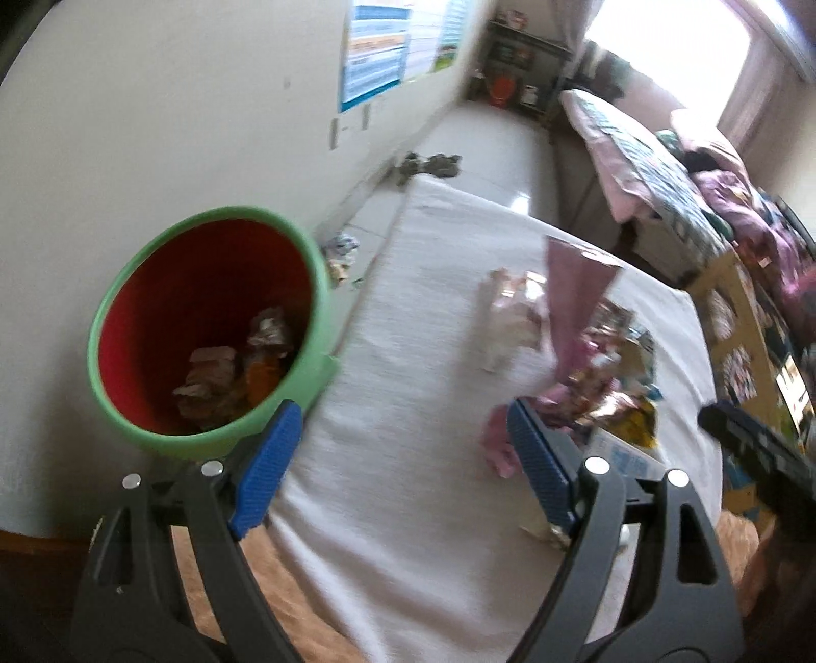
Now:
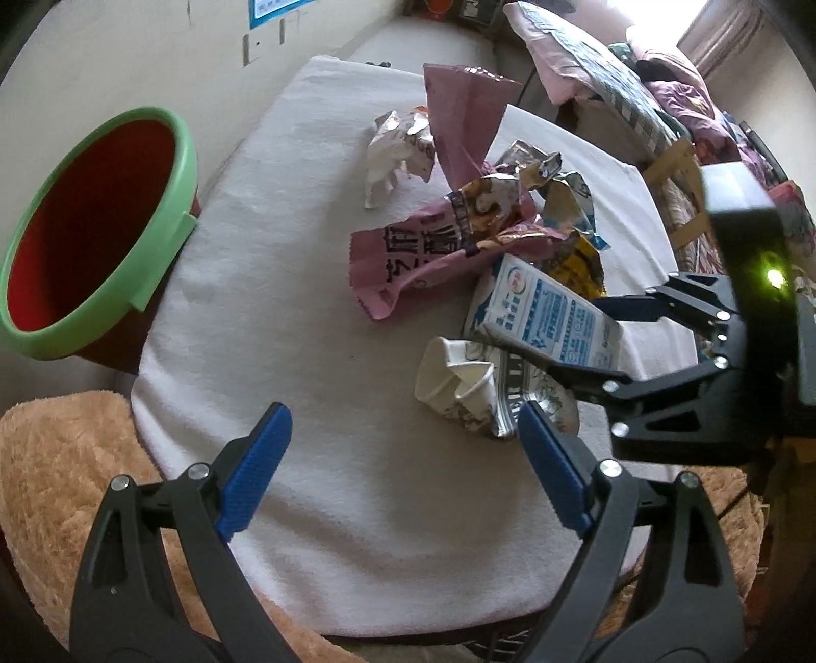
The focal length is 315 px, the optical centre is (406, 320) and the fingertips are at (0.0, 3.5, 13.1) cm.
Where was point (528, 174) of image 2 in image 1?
[612, 341]
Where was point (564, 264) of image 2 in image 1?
[629, 418]
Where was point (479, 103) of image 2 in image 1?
[588, 285]
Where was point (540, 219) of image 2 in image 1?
[618, 382]
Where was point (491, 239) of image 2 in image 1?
[586, 416]
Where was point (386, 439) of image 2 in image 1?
[495, 557]
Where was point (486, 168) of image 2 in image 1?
[584, 340]
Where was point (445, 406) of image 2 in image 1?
[539, 531]
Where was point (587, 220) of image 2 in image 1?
[649, 374]
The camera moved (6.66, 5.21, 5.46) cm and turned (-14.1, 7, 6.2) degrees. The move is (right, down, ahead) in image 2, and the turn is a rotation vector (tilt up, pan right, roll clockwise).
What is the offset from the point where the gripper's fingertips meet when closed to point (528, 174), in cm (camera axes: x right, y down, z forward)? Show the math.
Match in image 1: (612, 341)
Lens distortion: too large to triangulate
Depth ~ 21.7 cm
Right of the camera ~ 9.7 cm
Down from the camera ~ -11.6 cm
Offset = (right, down, depth) - fingertips = (9.7, -11.6, 21.7) - (0.0, 3.5, 13.1) = (9.7, -15.1, 8.6) cm
Between the fingers? no
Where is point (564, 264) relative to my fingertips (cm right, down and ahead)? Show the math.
Match in image 1: (629, 418)
Lens distortion: too large to triangulate
Depth ~ 21.1 cm
Right of the camera ~ 11.9 cm
Down from the camera ~ -4.2 cm
Offset = (right, down, depth) - fingertips = (11.9, -4.2, 21.1) - (0.0, 3.5, 13.1) = (11.9, -7.7, 8.0) cm
Between the fingers? no
